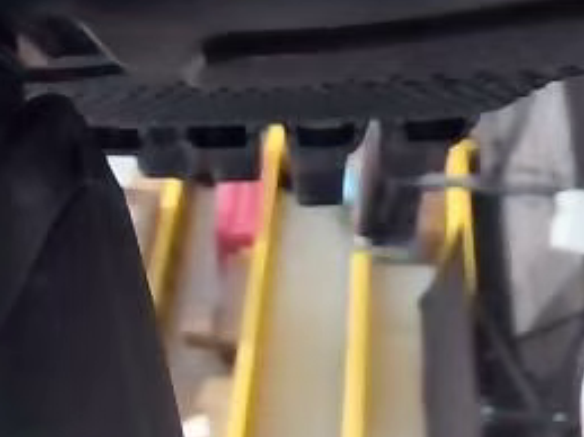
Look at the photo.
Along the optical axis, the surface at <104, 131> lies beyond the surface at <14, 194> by 43 mm.
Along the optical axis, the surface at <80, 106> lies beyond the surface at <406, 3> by 23 mm.
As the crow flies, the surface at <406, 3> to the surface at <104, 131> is 56 mm.
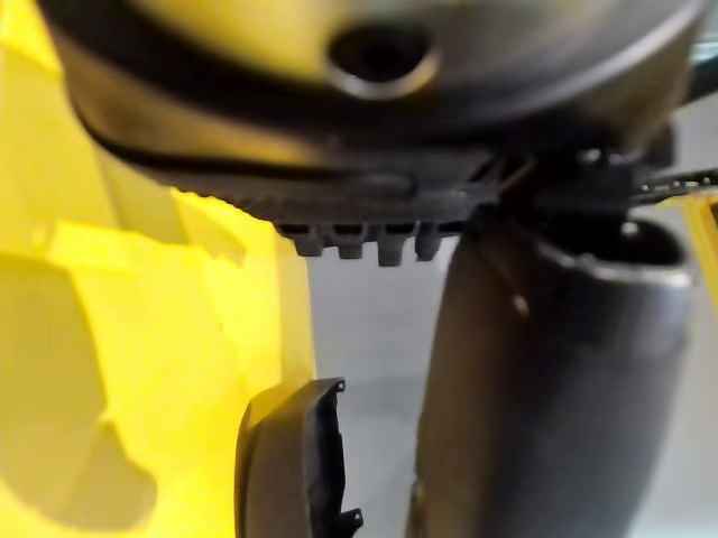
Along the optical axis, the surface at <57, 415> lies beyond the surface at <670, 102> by 61 mm.
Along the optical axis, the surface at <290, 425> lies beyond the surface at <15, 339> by 116 mm.
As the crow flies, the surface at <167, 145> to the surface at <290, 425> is 199 mm.
